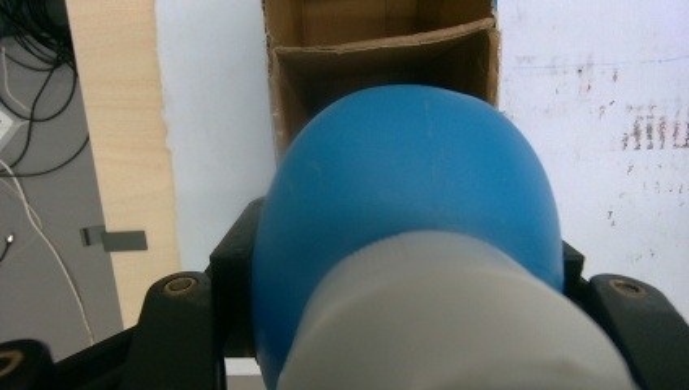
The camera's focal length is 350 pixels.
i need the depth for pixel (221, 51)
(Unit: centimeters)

About 31.6 centimeters from the camera.

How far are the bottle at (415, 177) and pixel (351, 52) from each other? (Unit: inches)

Straight line: 3.9 inches.

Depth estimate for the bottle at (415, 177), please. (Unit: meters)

Somewhere near 0.081 meters.

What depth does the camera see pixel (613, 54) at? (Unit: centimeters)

I'd estimate 31.0 centimeters.

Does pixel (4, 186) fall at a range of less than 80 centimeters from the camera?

Nope.

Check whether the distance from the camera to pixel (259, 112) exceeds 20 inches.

Nope.

